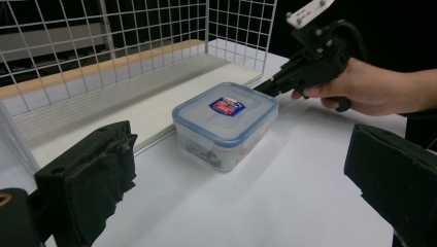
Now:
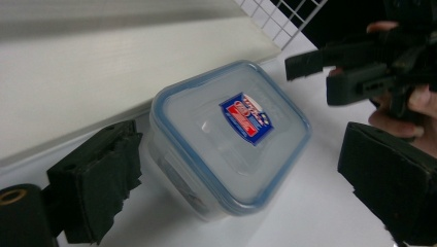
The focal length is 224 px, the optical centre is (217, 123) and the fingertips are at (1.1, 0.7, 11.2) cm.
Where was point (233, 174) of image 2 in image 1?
[221, 130]
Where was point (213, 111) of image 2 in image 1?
[205, 108]
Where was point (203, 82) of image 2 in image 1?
[198, 99]
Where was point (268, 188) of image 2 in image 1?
[245, 132]
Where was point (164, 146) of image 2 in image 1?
[183, 131]
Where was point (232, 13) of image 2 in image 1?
[220, 65]
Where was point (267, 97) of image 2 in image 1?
[240, 95]
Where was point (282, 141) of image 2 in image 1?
[254, 112]
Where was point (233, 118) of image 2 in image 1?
[217, 109]
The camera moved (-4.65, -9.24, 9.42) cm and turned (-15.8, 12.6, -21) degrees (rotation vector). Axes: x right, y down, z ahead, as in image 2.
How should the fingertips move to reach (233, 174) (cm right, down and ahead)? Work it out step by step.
In image 1: (221, 130)
Lens distortion: small
Corrected for the turn = (221, 130) rotated by (15.8, -12.6, 21) degrees = (180, 59)
Parallax in y = 59 − 174 = -115 px
Pixels from centre = 59 − 123 = -64 px
Depth = (focal length × move down − pixels from centre × move ahead) / parallax = (224 × (-9.24) − (-64) × 9.42) / (-115) = (-2069.76 − (-602.88)) / (-115) = -1466.88 / (-115) = 12.8 cm
Right of the camera = (x − centre x) × depth / focal length = (233 − 217) × 12.8 / 224 = 0.9 cm
Down from the camera = (y − centre y) × depth / focal length = (174 − 123) × 12.8 / 224 = 2.9 cm
Offset = (right, down, depth) − fingertips = (0.9, 2.9, 12.8) − (1.1, 0.7, 11.2) = (-0.2, 2.2, 1.6) cm
Between the fingers? no
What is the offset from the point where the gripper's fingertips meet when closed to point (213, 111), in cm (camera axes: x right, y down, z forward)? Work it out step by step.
In image 1: (205, 108)
Lens distortion: small
Corrected for the turn = (205, 108) rotated by (15.8, -12.6, 21) degrees = (172, 29)
Parallax in y = 29 − 111 = -82 px
Pixels from centre = 29 − 123 = -94 px
Depth = (focal length × move down − pixels from centre × move ahead) / parallax = (224 × (-9.24) − (-94) × 9.42) / (-82) = (-2069.76 − (-885.48)) / (-82) = -1184.28 / (-82) = 14.4 cm
Right of the camera = (x − centre x) × depth / focal length = (213 − 217) × 14.4 / 224 = -0.3 cm
Down from the camera = (y − centre y) × depth / focal length = (111 − 123) × 14.4 / 224 = -0.8 cm
Offset = (right, down, depth) − fingertips = (-0.3, -0.8, 14.4) − (1.1, 0.7, 11.2) = (-1.4, -1.5, 3.2) cm
Between the fingers? no
